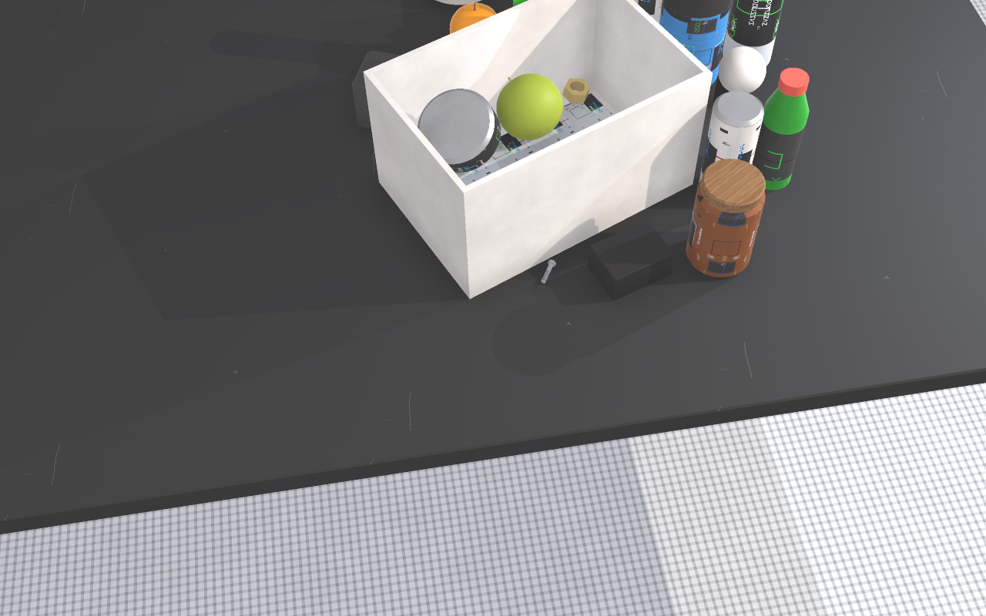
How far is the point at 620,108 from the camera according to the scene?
138.8 cm

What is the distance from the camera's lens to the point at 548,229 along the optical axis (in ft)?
4.052

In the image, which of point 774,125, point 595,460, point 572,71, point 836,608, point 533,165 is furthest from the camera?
point 595,460

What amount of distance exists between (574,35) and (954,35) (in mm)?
509

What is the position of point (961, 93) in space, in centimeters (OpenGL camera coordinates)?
(56.9, 26.0, -141.4)

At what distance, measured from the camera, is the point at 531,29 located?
1295 mm

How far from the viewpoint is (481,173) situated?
4.094 ft

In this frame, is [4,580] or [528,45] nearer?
[528,45]

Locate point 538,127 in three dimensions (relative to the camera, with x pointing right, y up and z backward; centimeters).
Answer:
(4.8, 19.1, -123.3)

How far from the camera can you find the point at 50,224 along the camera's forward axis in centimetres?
131.7

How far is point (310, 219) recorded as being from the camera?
1.315 metres

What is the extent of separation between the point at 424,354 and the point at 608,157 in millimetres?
278

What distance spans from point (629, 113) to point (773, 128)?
18.8 centimetres

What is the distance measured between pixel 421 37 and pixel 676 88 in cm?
43.0

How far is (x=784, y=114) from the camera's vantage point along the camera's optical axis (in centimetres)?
123.8

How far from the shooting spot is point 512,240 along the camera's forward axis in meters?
1.211

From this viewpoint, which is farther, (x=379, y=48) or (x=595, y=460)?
(x=595, y=460)
